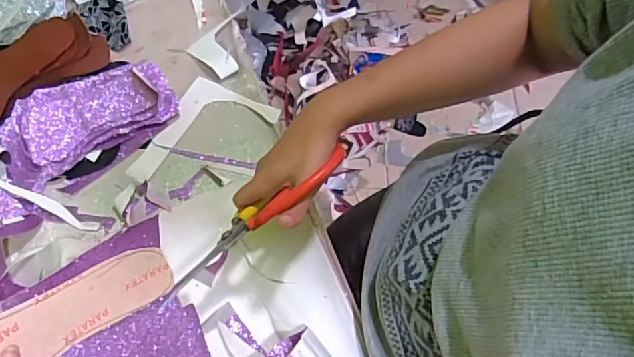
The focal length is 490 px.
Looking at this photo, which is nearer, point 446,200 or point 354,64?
point 446,200

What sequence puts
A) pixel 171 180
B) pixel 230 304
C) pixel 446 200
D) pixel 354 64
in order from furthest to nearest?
pixel 354 64 > pixel 171 180 > pixel 230 304 > pixel 446 200

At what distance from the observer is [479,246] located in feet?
1.09

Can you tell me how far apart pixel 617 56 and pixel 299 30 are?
1434 mm

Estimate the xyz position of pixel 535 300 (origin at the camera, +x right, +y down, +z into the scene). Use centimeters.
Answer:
(11.1, 6.3, 26.9)

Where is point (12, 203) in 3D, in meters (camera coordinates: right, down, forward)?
(-0.346, 0.028, 0.516)

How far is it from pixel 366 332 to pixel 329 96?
0.749 ft

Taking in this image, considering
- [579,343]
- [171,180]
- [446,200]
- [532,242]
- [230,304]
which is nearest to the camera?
[579,343]

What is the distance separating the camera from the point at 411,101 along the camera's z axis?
17.55 inches

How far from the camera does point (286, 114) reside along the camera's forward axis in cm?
150.4

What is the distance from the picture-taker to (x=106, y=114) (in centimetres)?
56.7

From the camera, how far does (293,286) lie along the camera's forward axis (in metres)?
0.51

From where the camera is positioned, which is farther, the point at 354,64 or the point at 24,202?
the point at 354,64

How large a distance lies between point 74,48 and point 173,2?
0.536 feet

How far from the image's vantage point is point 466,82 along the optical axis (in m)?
0.44

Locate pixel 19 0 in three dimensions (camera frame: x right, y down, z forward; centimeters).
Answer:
(-39.4, -23.7, 60.7)

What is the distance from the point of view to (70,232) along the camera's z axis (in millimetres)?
527

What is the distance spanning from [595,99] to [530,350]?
0.13m

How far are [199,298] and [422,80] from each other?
0.31m

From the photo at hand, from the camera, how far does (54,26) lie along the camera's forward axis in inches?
23.06

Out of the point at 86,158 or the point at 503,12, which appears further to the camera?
the point at 86,158

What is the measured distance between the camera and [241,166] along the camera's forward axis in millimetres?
589

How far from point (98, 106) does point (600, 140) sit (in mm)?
515
